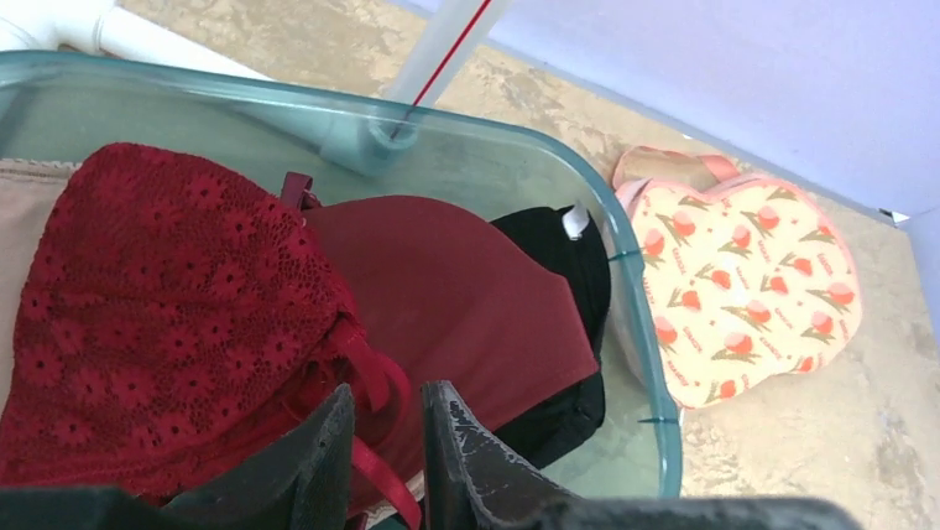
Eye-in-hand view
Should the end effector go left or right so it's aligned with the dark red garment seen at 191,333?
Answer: left
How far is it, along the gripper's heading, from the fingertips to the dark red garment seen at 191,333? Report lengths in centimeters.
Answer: 4.0 cm
